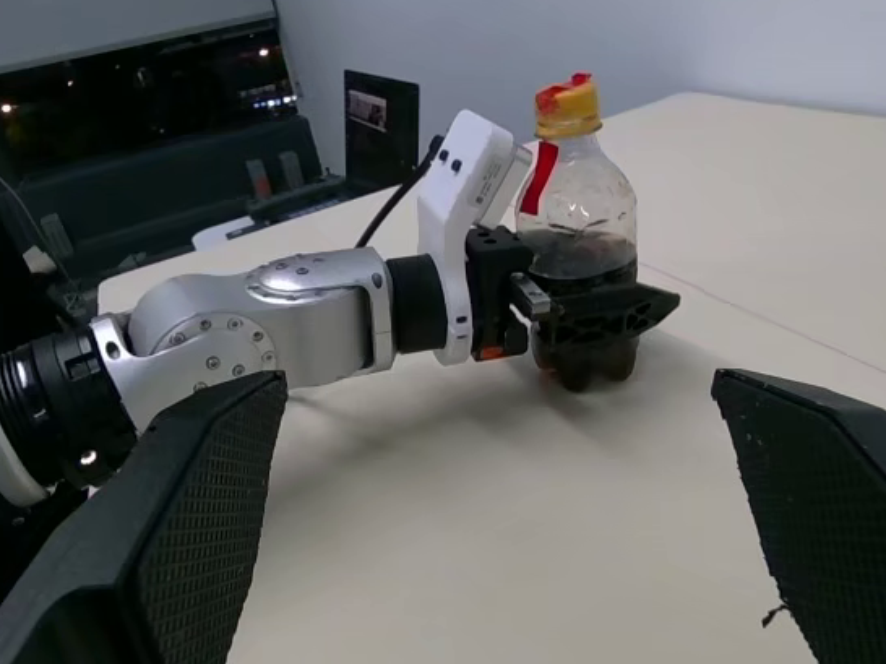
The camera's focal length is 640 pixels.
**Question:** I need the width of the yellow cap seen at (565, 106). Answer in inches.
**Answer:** 1.1 inches

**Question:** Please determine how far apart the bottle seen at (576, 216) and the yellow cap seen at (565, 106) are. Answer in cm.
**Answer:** 5.3 centimeters

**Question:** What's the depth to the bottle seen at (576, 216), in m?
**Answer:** 0.317 meters

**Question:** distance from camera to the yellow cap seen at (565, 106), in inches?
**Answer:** 11.7 inches

